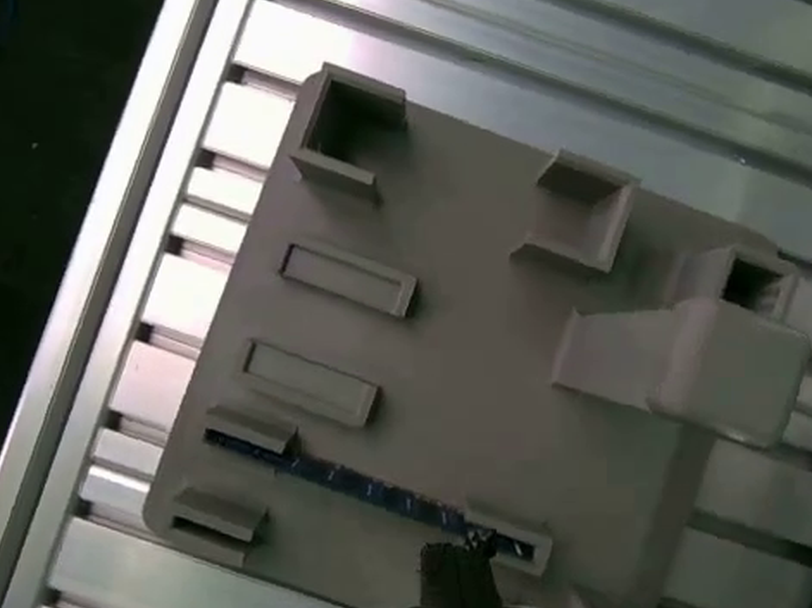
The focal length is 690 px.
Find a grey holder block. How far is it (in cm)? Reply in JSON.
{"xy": [576, 233], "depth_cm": 28.9}
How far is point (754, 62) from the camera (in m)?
0.301
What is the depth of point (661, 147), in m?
0.296
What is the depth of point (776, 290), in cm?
25.6
